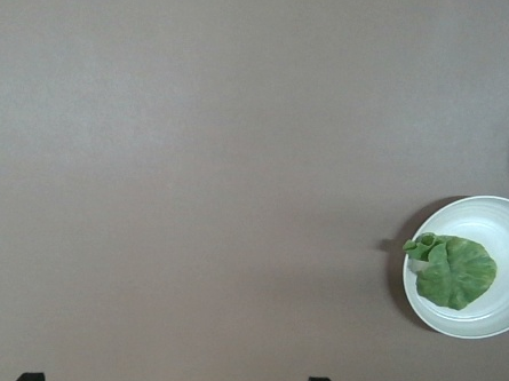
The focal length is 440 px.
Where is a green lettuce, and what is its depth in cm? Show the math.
Pixel: (459, 272)
Edge pixels: (438, 304), (455, 236)
Size in pixels = √((455 - 438)² + (304 - 236)²) = 70 px
Actual size ≈ 9.8 cm
Distance = focal length · actual size / size in pixels = 440 · 9.8 / 70 = 61.6 cm
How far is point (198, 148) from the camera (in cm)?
60.6
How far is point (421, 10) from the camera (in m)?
0.564
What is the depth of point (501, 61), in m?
0.570
